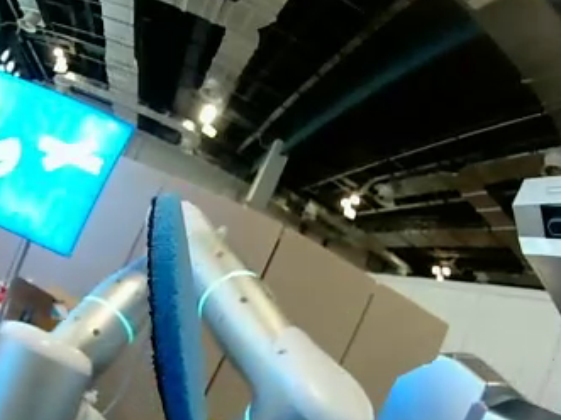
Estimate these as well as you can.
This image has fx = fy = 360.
Q1. Does the camera see the spot at pixel (302, 88) from a shorter distance than the spot at pixel (31, 292)? (yes/no)
A1. No

Q2. Does the spot at pixel (500, 244) lie beyond 54 feet of the camera? (yes/no)
A2. No

Q3. From where this photo was taken, how far away is the spot at pixel (441, 320) in feet?
A3. Roughly 8.5 feet

Q4. How long would a straight line from the spot at pixel (441, 320) to the spot at pixel (97, 243) be in feet?
A4. Roughly 8.5 feet

Q5. Which is farther from the spot the photo was taken from, the spot at pixel (16, 43) or the spot at pixel (97, 243)?
A5. The spot at pixel (16, 43)

Q6. If you stretched a string from the spot at pixel (31, 292) straight to the spot at pixel (349, 237), how long would it be in feet?
A6. Roughly 27.4 feet

